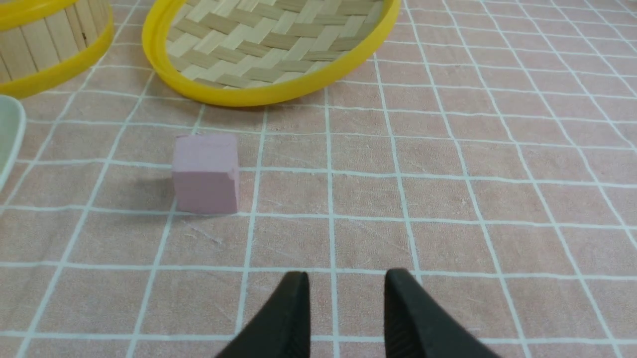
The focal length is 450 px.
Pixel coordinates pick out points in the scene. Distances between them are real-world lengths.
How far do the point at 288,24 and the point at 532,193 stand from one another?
0.246m

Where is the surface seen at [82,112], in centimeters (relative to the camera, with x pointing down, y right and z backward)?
(-5.5, -18.0, -33.3)

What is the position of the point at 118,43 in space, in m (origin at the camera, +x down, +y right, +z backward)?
(-0.129, -0.187, -0.407)

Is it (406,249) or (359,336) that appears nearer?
(359,336)

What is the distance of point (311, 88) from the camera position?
322mm

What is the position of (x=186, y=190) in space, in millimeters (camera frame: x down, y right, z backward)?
(2, -80, -257)

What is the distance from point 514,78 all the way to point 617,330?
0.240 metres

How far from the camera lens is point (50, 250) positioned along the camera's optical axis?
24.6cm

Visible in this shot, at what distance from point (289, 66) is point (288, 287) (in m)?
0.279

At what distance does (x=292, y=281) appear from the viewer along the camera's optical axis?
10.8cm

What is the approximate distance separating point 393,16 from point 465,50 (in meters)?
0.120

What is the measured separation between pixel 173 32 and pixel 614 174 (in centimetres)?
37.0

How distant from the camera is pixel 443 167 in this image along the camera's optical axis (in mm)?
311

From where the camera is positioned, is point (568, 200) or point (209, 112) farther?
point (209, 112)

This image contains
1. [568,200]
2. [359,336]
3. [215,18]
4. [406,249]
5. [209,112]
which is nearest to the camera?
[359,336]

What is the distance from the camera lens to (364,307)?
0.231 meters

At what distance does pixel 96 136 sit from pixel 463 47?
330 millimetres

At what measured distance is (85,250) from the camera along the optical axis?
0.812ft

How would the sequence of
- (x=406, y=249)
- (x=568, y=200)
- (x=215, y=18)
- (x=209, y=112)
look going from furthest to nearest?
(x=215, y=18) → (x=209, y=112) → (x=568, y=200) → (x=406, y=249)

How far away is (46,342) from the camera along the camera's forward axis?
0.688 ft

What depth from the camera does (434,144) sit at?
0.327 meters

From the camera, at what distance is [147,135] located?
31.8 cm

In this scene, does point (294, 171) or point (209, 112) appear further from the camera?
point (209, 112)
